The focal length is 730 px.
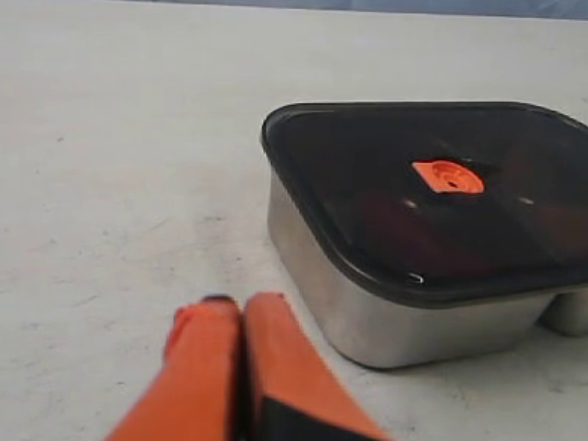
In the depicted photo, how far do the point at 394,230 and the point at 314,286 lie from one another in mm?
50

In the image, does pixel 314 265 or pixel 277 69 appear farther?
pixel 277 69

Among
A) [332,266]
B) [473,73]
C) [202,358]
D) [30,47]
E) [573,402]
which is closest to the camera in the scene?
[202,358]

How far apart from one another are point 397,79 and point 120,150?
0.916 feet

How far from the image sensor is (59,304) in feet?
1.173

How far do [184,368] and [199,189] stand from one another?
36.9 centimetres

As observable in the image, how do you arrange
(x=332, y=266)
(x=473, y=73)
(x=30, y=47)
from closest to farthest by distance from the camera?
(x=332, y=266)
(x=30, y=47)
(x=473, y=73)

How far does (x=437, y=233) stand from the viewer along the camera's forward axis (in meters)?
0.352

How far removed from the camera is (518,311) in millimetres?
364

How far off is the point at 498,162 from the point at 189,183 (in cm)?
18.4

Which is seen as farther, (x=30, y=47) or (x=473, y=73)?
(x=473, y=73)

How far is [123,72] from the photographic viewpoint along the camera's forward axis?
0.557 m

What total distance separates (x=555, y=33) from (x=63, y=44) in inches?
20.92

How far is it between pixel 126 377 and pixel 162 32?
382 mm

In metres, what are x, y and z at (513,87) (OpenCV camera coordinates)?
(0.198, -0.121, 0.679)

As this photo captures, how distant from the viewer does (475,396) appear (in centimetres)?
37.0

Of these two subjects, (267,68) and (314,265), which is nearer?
(314,265)

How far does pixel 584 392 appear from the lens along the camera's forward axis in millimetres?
390

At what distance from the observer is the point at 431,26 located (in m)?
0.767

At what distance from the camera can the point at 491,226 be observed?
0.367m

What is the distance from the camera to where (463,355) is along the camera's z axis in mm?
387

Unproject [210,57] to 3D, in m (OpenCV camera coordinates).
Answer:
(-0.070, -0.137, 0.608)

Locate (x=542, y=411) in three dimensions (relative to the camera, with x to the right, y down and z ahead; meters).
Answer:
(0.117, 0.090, 0.373)
